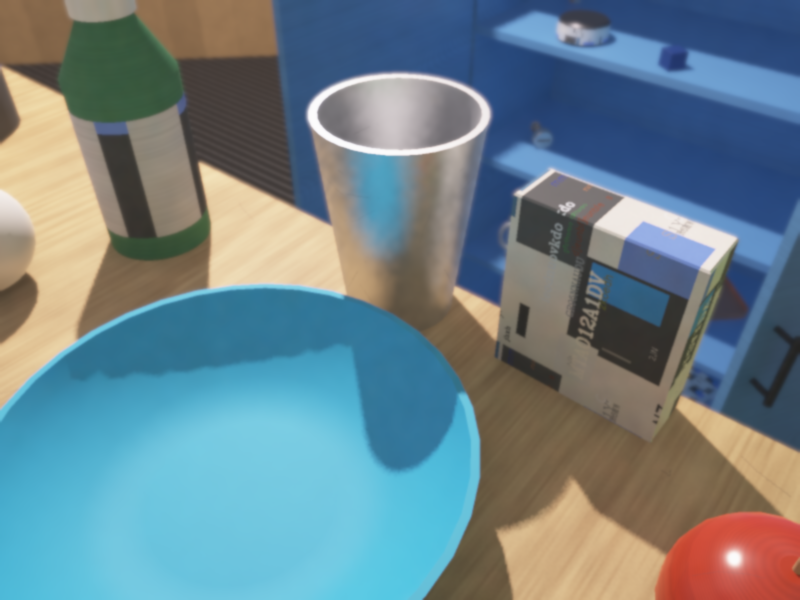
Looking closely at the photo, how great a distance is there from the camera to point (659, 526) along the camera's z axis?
0.853ft

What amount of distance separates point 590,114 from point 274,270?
50.64 inches

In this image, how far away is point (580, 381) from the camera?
11.70 inches

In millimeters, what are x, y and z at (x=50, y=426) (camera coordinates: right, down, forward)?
(-132, 48, 266)

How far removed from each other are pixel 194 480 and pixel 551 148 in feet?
4.077

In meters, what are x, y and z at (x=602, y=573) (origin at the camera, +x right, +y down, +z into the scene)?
(0.071, 0.096, 0.246)

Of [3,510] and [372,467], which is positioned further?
[372,467]

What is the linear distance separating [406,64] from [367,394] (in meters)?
0.955

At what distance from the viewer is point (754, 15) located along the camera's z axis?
122.2cm

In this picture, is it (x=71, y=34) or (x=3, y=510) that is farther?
(x=71, y=34)

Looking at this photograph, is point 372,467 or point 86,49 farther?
point 86,49

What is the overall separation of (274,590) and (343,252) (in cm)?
14.6

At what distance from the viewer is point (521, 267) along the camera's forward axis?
11.27 inches

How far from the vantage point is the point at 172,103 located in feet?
1.132

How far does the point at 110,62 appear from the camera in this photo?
1.054 feet

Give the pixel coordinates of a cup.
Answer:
(400, 192)

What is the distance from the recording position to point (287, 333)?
0.310 metres

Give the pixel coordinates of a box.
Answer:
(607, 298)

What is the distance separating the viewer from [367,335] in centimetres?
29.9
